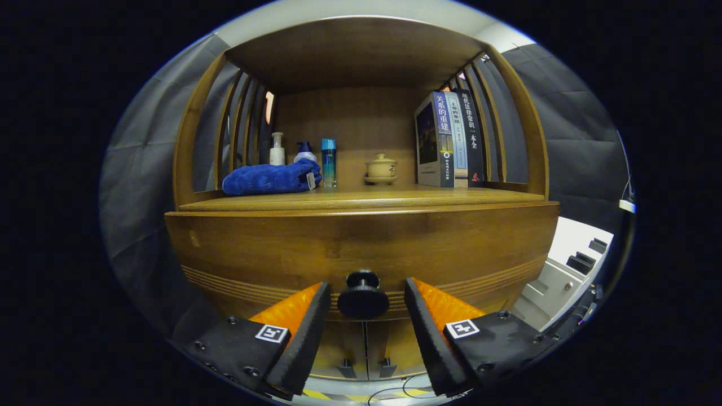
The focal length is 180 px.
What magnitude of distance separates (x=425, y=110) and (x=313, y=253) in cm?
44.3

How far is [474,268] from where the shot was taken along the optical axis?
0.583ft

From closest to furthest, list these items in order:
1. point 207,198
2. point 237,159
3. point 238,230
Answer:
point 238,230, point 207,198, point 237,159

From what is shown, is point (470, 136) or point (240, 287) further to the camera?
point (470, 136)

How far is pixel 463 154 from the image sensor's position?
335 mm

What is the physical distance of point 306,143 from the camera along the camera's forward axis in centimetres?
46.1

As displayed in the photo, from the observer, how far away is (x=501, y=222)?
0.560 ft

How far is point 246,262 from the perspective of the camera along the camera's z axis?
0.553 feet

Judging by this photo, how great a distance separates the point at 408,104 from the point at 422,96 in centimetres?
6.5

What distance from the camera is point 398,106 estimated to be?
491mm

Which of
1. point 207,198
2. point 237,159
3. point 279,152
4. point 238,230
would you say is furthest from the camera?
point 279,152

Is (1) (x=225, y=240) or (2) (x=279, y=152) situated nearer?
(1) (x=225, y=240)

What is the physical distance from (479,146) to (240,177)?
1.622 ft

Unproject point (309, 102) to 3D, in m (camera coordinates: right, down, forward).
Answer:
(-0.185, -0.404, 0.485)

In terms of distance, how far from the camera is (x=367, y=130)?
1.667 feet

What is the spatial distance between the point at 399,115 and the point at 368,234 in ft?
1.645

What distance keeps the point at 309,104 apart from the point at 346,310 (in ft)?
2.064

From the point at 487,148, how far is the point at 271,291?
477mm

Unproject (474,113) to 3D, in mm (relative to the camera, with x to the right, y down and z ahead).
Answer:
(252, -257, 316)

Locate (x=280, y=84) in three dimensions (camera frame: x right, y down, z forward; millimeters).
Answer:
(-267, -449, 393)

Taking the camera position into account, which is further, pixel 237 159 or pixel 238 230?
pixel 237 159

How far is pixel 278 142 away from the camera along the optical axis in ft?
1.511

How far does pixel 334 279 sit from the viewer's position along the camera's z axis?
0.551 ft
